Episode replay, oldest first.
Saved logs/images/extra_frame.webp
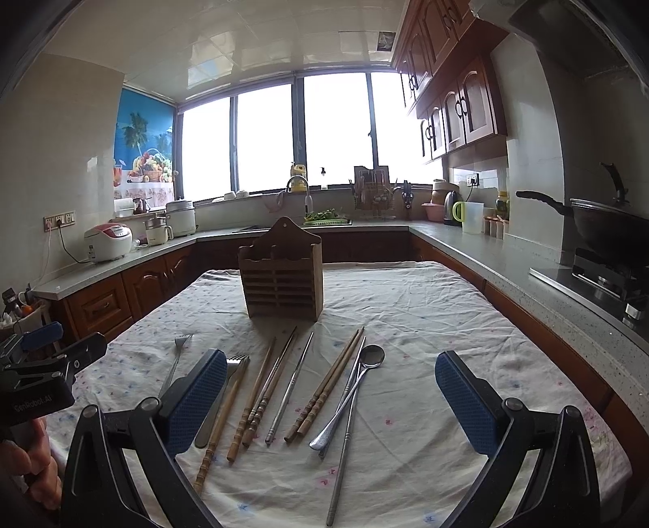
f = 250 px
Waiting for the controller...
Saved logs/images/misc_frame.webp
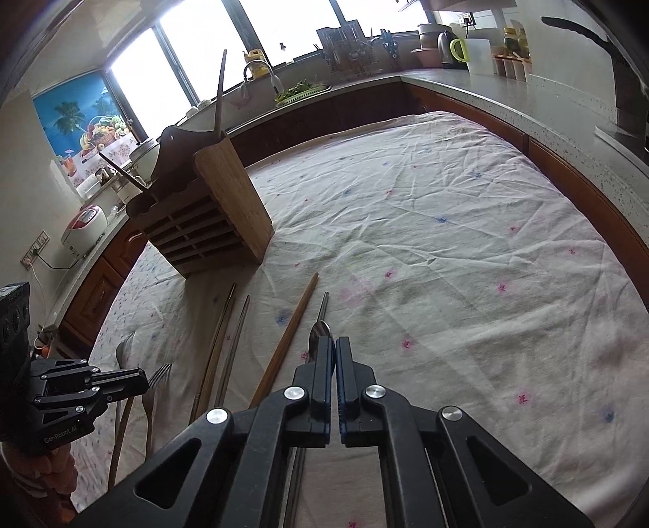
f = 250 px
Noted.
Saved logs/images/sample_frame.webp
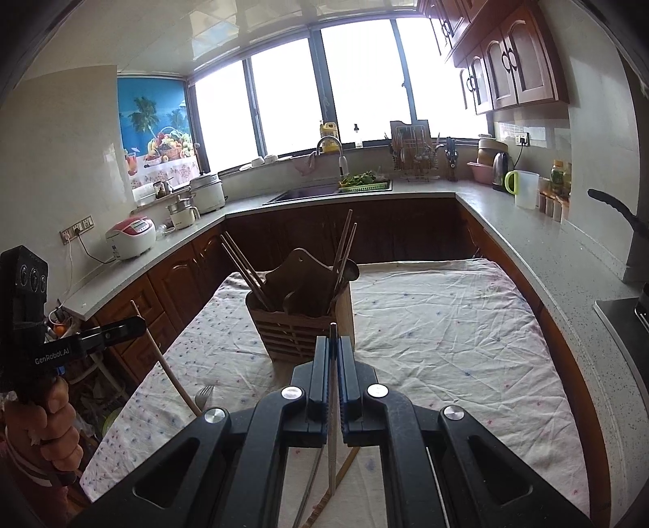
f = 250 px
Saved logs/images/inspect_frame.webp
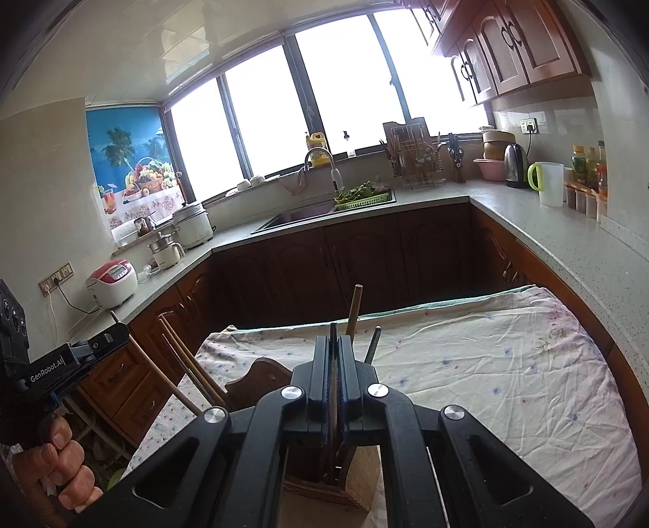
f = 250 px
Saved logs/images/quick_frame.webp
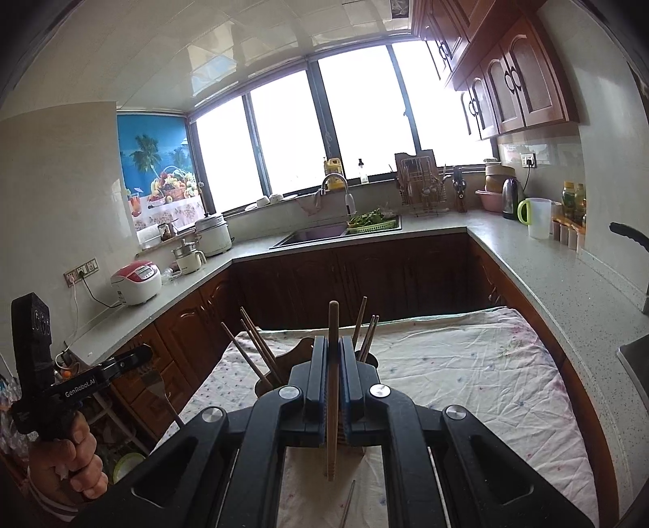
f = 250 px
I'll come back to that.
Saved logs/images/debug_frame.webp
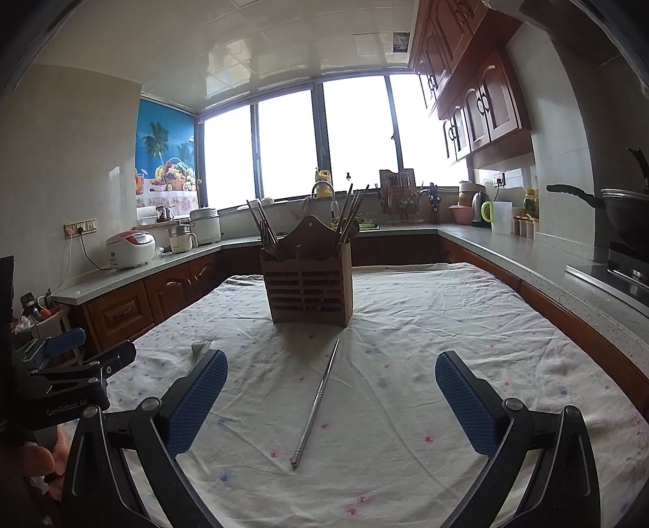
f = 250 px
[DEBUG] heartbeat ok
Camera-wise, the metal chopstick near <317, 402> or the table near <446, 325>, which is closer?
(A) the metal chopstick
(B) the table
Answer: A
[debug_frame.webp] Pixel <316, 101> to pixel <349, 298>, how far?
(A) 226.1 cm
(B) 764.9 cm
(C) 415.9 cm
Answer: A
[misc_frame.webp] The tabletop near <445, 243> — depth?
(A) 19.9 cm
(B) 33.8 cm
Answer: A
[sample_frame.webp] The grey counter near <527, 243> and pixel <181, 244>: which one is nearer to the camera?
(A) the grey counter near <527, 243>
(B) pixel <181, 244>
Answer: A
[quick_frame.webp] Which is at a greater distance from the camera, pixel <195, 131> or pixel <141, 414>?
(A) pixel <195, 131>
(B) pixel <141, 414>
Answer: A
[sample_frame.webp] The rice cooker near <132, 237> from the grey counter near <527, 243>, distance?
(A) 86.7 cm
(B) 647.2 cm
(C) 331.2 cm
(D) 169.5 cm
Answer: D
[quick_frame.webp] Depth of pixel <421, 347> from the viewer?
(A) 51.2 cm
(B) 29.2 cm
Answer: A
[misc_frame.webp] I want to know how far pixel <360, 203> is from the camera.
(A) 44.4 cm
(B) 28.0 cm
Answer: B
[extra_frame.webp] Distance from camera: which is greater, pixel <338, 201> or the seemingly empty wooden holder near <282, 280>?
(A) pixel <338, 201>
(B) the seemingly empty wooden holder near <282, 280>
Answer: A
